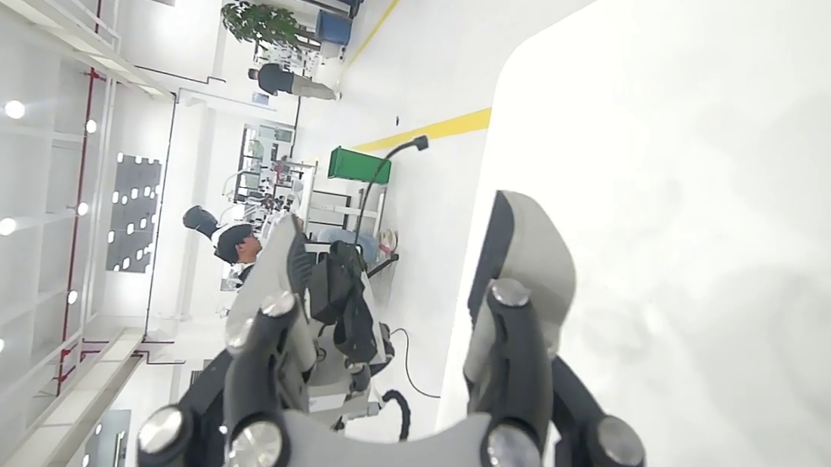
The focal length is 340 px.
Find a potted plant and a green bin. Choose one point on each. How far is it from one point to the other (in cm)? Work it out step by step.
Potted plant: pixel (270, 24), depth ≈ 490.1 cm
Green bin: pixel (353, 165), depth ≈ 268.7 cm
Gap in the image plane ≈ 279.6 cm
Depth gap = 490.1 − 268.7 = 221.4 cm
Distance = √(gap in the image plane² + depth gap²) = √(279.6² + 221.4²) = 356.6 cm
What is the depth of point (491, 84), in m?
1.62
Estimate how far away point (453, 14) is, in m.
2.10
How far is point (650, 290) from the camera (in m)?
0.24
